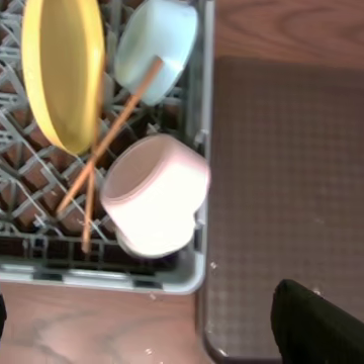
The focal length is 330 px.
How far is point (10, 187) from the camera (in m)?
0.402
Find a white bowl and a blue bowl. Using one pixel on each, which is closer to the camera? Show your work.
White bowl: pixel (155, 187), depth ≈ 29.4 cm
Blue bowl: pixel (155, 45), depth ≈ 32.7 cm
Compare the depths: 29.4 < 32.7
Answer: white bowl
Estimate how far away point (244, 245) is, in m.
0.428
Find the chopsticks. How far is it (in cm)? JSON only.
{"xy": [131, 102], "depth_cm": 33.9}
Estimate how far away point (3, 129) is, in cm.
41.6
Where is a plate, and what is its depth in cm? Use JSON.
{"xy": [63, 66], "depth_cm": 33.8}
